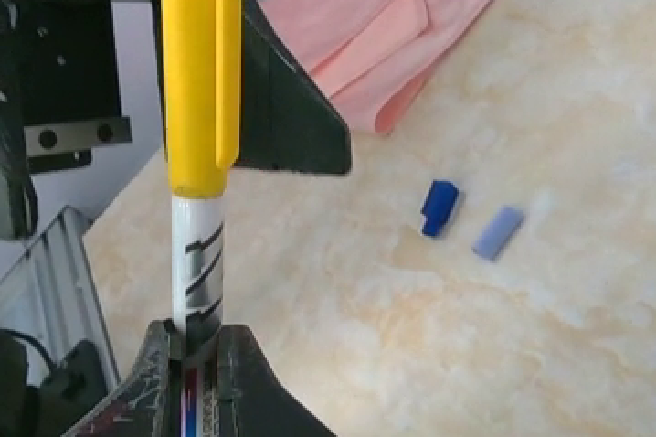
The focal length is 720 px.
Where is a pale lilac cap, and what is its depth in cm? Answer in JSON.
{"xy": [499, 231], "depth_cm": 38.7}
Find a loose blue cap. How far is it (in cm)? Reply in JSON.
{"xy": [439, 205], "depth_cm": 41.9}
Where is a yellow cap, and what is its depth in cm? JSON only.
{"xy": [198, 72], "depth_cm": 12.0}
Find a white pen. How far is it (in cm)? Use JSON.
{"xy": [198, 277], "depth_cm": 13.4}
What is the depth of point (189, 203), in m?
0.129
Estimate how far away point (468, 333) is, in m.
0.380
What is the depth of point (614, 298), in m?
0.334
